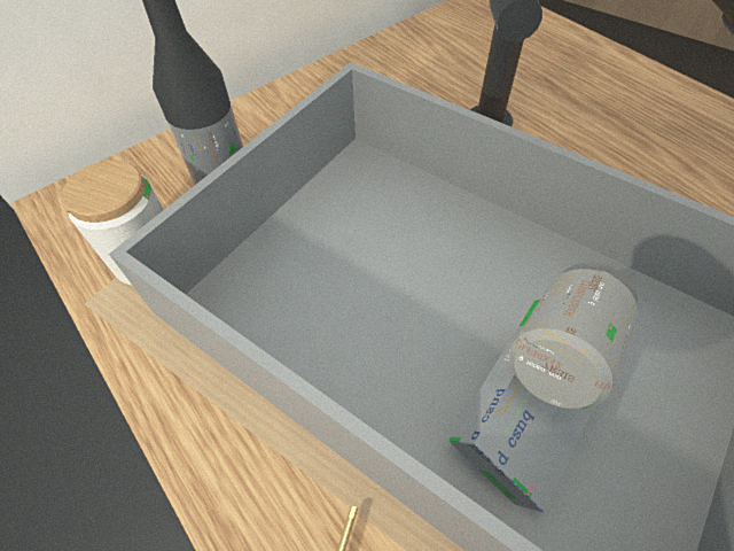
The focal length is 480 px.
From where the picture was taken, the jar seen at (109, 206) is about 19.6 inches away.
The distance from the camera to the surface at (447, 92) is 32.0 inches.
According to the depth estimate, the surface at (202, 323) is 17.1 inches from the camera.
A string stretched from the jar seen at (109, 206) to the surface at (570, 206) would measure 20.6 inches.
